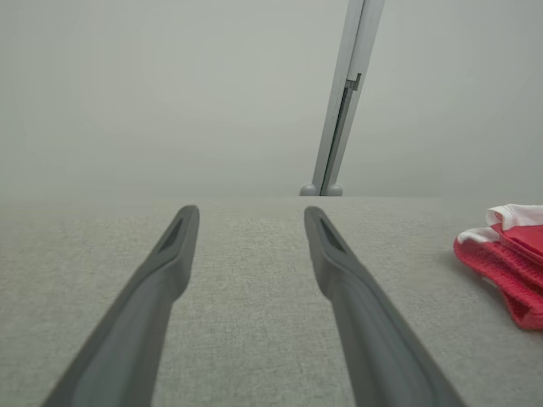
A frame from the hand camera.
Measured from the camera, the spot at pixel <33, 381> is 14.3 centimetres away.
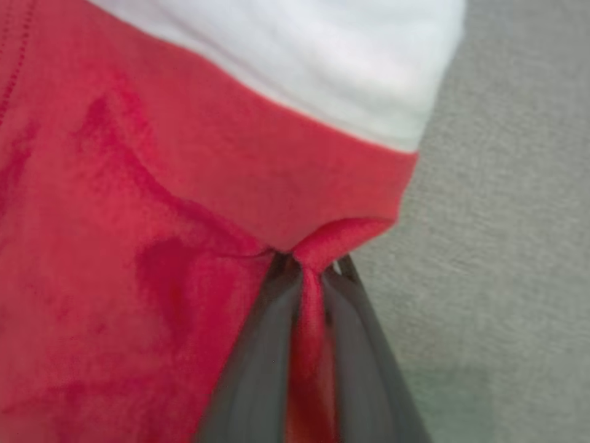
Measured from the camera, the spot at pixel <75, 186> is 11.6 centimetres away.
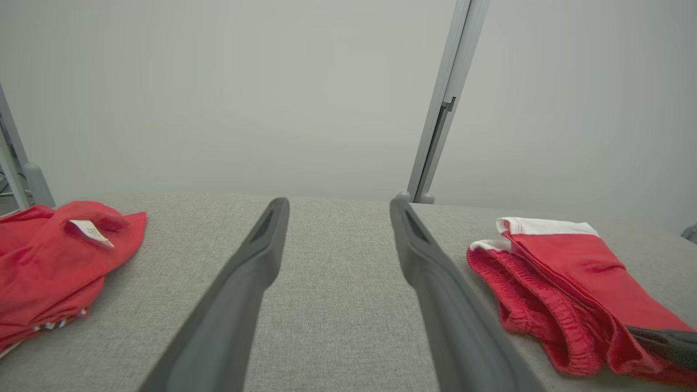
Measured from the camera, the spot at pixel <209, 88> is 58.4 centimetres away.
